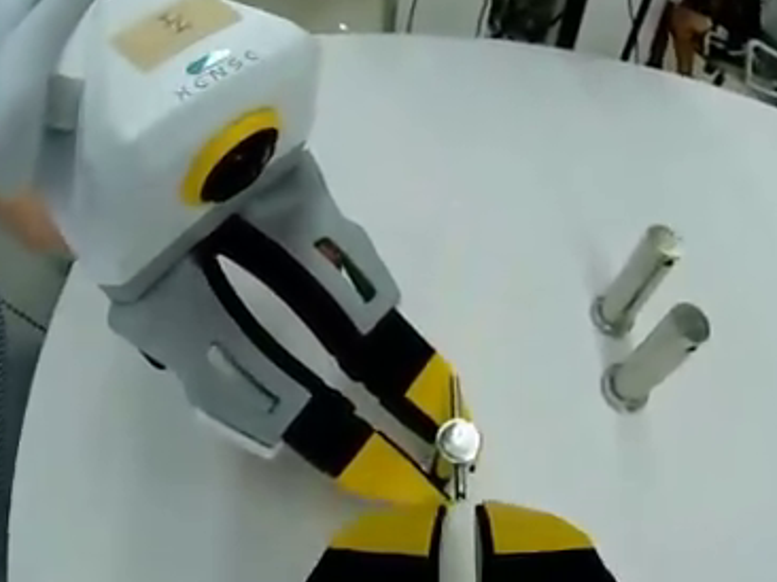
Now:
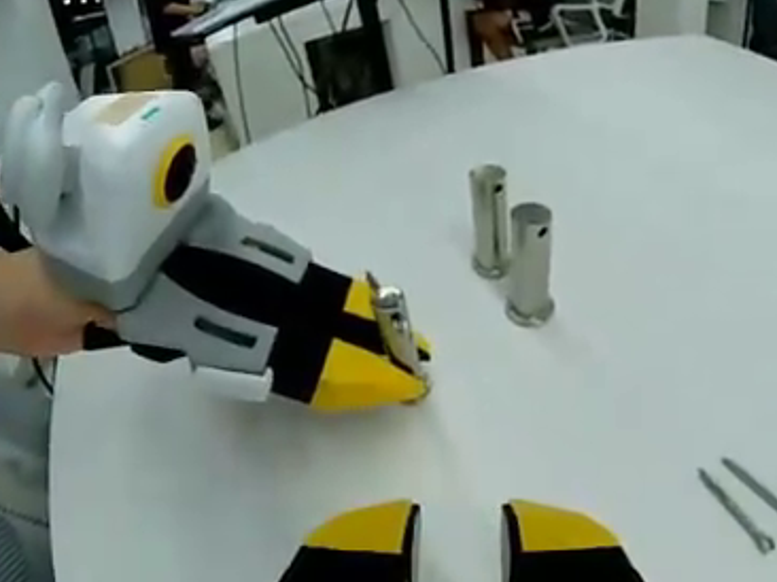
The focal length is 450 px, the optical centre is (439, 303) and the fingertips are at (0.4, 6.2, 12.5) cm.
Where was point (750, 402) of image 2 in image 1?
out of view
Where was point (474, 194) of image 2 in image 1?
[639, 252]
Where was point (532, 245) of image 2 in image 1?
[672, 351]
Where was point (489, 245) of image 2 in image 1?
[623, 300]
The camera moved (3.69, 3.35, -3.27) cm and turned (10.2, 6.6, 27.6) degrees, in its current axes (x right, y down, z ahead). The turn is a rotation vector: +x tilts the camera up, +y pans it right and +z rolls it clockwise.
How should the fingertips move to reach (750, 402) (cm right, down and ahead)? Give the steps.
In image 1: out of view, so can't triangulate
Estimated depth ≈ 18.0 cm
Right of the camera ≈ 15.4 cm
Down from the camera ≈ 4.9 cm
From the fingertips = (right, down, depth) − fingertips = (15.4, 4.9, 18.0) − (0.4, 6.2, 12.5) = (15.0, -1.3, 5.5) cm
Is that point where the fingertips would close? no
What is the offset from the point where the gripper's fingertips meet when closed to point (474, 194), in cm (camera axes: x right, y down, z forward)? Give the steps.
In image 1: (639, 252)
Lens distortion: too large to triangulate
Estimated depth ≈ 23.4 cm
Right of the camera ≈ 1.9 cm
Down from the camera ≈ -5.8 cm
From the fingertips = (right, down, depth) − fingertips = (1.9, -5.8, 23.4) − (0.4, 6.2, 12.5) = (1.5, -12.0, 10.9) cm
Is that point where the fingertips would close? no
